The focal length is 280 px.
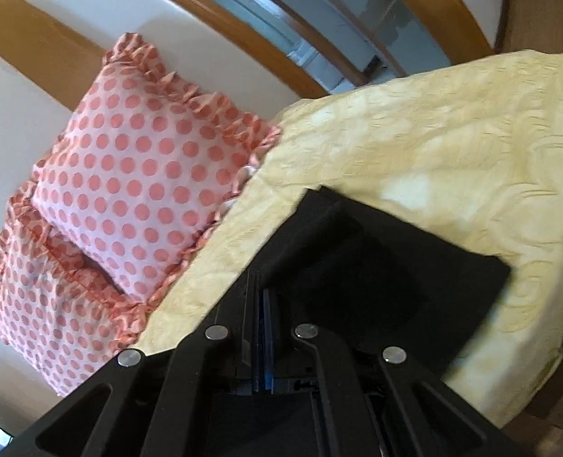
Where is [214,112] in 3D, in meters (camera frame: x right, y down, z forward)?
(-0.122, -0.213, 0.480)

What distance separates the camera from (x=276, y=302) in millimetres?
100

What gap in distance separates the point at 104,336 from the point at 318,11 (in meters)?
2.107

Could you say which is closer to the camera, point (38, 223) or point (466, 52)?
point (38, 223)

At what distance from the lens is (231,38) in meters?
0.557

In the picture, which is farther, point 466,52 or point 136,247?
point 466,52

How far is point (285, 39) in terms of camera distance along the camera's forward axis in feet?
6.693

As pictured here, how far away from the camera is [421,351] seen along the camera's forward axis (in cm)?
11.1

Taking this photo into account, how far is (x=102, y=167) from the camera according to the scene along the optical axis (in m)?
0.432

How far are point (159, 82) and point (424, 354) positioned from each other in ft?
1.944

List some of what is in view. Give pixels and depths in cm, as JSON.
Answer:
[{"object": "yellow bedspread", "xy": [444, 146], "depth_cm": 16.2}, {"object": "pants", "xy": [389, 269], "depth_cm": 14.7}]

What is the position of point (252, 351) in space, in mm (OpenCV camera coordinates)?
(-8, 37, 78)

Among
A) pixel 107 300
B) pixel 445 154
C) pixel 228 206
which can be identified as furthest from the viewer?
pixel 107 300

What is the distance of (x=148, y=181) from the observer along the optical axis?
1.436ft

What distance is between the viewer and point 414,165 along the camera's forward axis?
0.581 feet

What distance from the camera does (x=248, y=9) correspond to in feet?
6.077

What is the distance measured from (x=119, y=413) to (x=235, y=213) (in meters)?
0.372

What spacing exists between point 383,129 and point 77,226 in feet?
1.798
